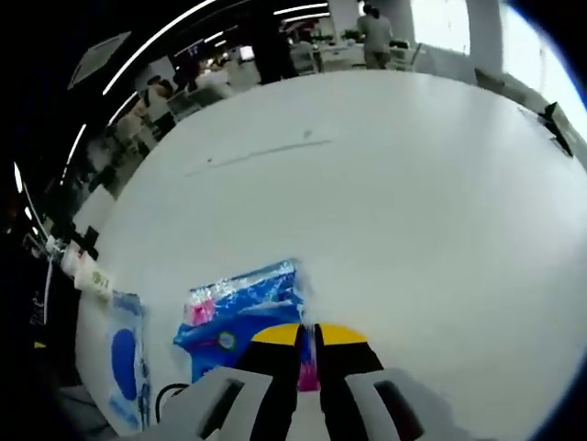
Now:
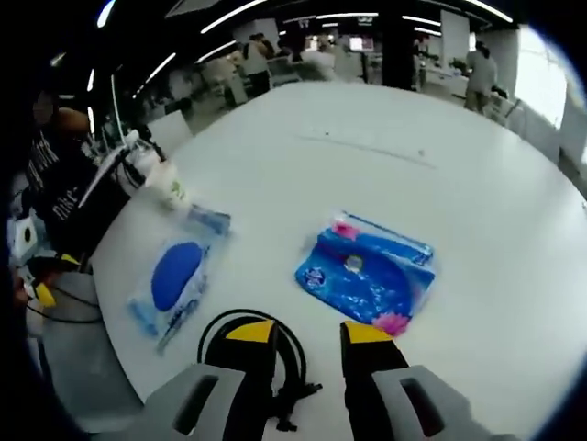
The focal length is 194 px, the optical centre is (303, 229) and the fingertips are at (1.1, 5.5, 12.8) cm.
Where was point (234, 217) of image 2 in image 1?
[145, 290]
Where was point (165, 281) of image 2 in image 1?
[121, 372]
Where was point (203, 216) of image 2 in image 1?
[121, 300]
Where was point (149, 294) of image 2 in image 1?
[117, 388]
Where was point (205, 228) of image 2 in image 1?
[126, 312]
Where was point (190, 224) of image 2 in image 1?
[116, 312]
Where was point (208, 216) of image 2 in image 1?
[124, 299]
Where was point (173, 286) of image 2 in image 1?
[127, 375]
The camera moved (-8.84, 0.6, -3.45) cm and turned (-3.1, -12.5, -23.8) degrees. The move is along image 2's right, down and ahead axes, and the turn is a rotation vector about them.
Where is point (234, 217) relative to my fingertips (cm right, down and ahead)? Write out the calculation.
Same point in image 1: (145, 290)
Lens distortion: too large to triangulate
Depth by eye ≈ 28.2 cm
Right of the camera ≈ -10.4 cm
Down from the camera ≈ -1.9 cm
Offset = (right, down, depth) - fingertips = (-10.4, -1.9, 28.2) - (1.1, 5.5, 12.8) = (-11.5, -7.4, 15.4) cm
Is that point where the fingertips would close? no
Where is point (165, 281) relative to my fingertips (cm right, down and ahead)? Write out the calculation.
Same point in image 1: (121, 372)
Lens distortion: too large to triangulate
Depth by eye ≈ 22.0 cm
Right of the camera ≈ -19.7 cm
Down from the camera ≈ 7.5 cm
Offset = (right, down, depth) - fingertips = (-19.7, 7.5, 22.0) - (1.1, 5.5, 12.8) = (-20.8, 2.0, 9.2) cm
Is that point where the fingertips would close? no
